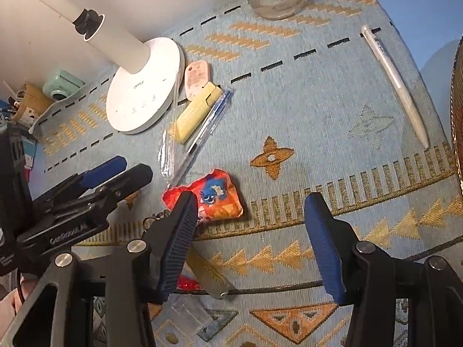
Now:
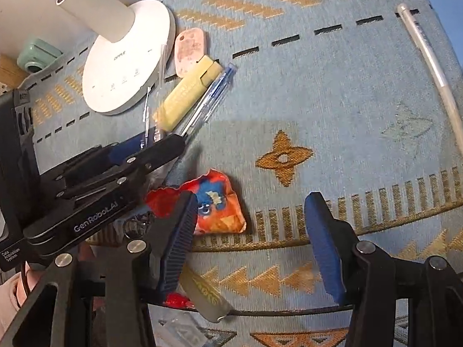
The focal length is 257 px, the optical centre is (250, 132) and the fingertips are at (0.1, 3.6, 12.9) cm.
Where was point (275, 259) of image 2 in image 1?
[268, 240]
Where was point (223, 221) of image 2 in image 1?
[225, 208]
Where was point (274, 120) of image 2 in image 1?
[263, 129]
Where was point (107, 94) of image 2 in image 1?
[129, 116]
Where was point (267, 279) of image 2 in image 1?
[262, 259]
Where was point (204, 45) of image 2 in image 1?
[208, 73]
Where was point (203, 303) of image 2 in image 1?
[209, 284]
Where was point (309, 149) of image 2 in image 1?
[291, 149]
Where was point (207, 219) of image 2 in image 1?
[212, 207]
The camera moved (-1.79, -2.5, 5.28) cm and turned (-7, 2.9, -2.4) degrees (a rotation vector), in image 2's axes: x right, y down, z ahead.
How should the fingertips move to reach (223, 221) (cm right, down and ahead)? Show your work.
In image 1: (225, 208)
Lens distortion: small
Corrected for the turn = (225, 208) rotated by (7, -2.9, 2.4) degrees = (210, 174)
Shift in y = 174 - 221 = -47 px
Pixels from centre = 174 - 132 = 42 px
Depth = (focal length * move down - pixels from centre * move ahead) / shift = (257 * (-2.5) - 42 * 5.28) / (-47) = (-642.5 - 221.76) / (-47) = -864.26 / (-47) = 18.4 cm
Right of the camera ~ -2.0 cm
Down from the camera ~ 6.7 cm
Offset = (right, down, depth) - fingertips = (-2.0, 6.7, 18.4) - (0.1, 3.6, 12.9) = (-2.1, 3.1, 5.5) cm
Between the fingers? no
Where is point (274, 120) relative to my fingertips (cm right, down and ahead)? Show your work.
In image 1: (263, 129)
Lens distortion: small
Corrected for the turn = (263, 129) rotated by (7, -2.9, 2.4) degrees = (251, 98)
Shift in x = 251 - 274 = -23 px
Pixels from centre = 251 - 250 = 1 px
Depth = (focal length * move right - pixels from centre * move ahead) / shift = (257 * (-1.79) - 1 * 5.28) / (-23) = (-460.03 - 5.28) / (-23) = -465.31 / (-23) = 20.2 cm
Right of the camera = (x - centre x) * depth / focal length = (274 - 250) * 20.2 / 257 = 1.9 cm
Down from the camera = (y - centre y) * depth / focal length = (120 - 132) * 20.2 / 257 = -0.9 cm
Offset = (right, down, depth) - fingertips = (1.9, -0.9, 20.2) - (0.1, 3.6, 12.9) = (1.8, -4.5, 7.3) cm
Between the fingers? no
